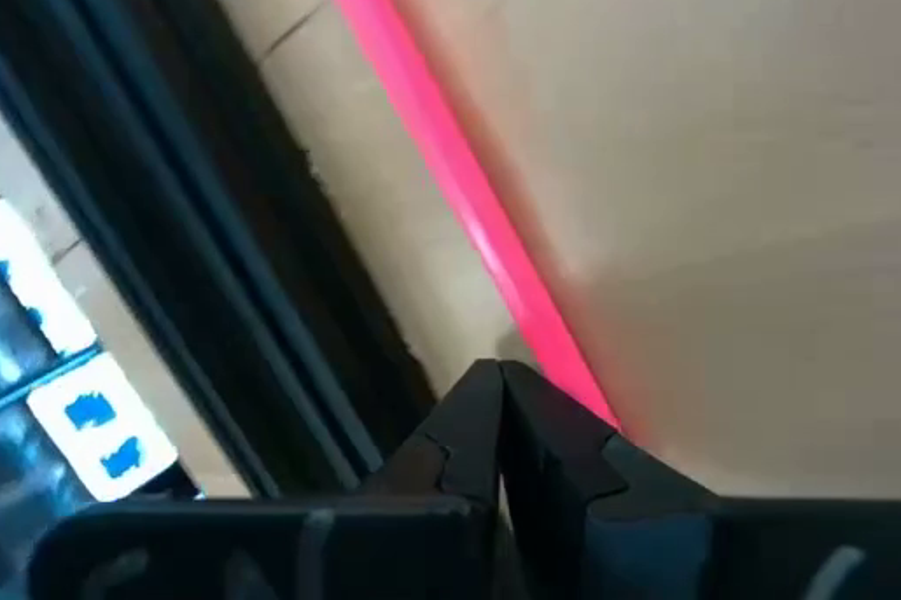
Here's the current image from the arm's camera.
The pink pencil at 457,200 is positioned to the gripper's left.
